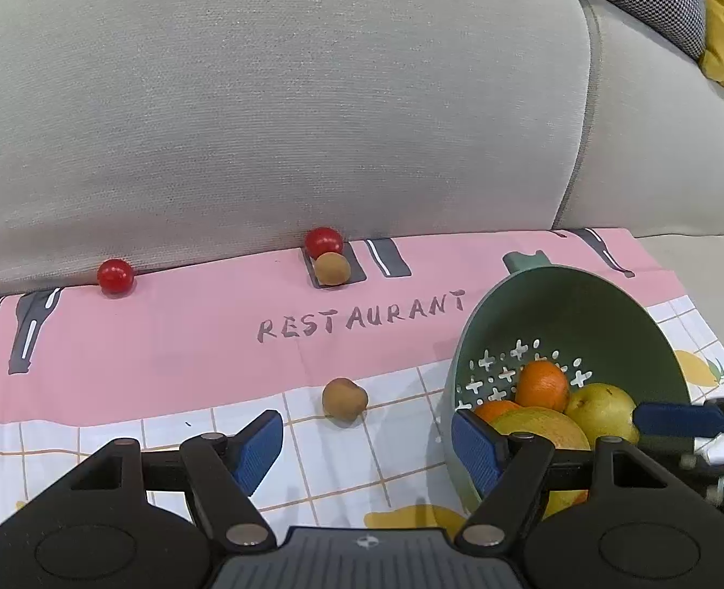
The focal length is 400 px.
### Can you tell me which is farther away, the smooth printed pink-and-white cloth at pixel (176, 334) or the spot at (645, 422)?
the smooth printed pink-and-white cloth at pixel (176, 334)

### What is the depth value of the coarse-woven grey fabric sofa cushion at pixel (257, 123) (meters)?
0.279 meters

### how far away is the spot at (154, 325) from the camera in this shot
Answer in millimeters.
275 millimeters

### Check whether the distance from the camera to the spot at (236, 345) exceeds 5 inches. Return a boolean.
true

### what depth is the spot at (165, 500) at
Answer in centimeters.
18.2 centimeters

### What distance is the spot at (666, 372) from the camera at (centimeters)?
23.4 centimeters

